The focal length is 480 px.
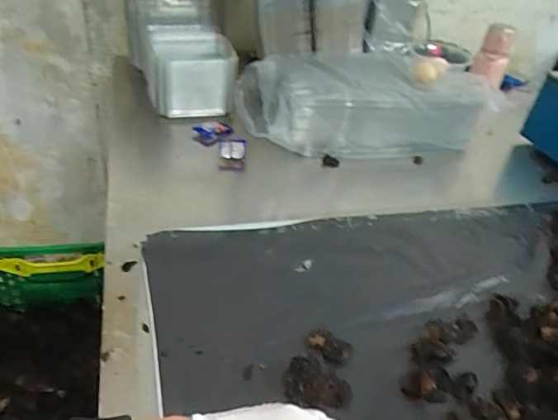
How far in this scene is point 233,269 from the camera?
0.660 meters

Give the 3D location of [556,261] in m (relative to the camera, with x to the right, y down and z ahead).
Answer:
(0.463, 0.086, 0.795)

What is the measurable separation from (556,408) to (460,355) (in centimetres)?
11.7

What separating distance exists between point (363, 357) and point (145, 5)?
3.279 feet

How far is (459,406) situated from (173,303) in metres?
0.357

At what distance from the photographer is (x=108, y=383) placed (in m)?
0.527

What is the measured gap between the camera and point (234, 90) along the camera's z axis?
1.094m

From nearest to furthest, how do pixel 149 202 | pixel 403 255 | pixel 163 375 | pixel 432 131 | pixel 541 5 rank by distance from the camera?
pixel 163 375
pixel 403 255
pixel 149 202
pixel 432 131
pixel 541 5

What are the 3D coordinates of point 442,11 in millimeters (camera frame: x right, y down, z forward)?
(509, -617, 1490)

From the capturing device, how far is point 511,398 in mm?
558

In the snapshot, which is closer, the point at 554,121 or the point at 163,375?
the point at 163,375

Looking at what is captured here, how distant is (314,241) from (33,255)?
2.199 ft

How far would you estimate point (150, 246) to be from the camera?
0.688 m

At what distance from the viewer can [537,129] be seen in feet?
3.729

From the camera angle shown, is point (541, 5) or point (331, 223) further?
point (541, 5)

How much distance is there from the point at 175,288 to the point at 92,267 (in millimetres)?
584

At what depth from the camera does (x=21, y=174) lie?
1.520m

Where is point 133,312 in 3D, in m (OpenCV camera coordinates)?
(-0.184, 0.130, 0.602)

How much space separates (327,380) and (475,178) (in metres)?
0.677

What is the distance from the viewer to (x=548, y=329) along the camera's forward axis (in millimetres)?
634

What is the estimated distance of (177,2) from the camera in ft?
3.619

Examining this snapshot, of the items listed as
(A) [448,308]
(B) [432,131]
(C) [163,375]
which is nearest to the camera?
(C) [163,375]

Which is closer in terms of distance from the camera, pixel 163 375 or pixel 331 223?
pixel 163 375
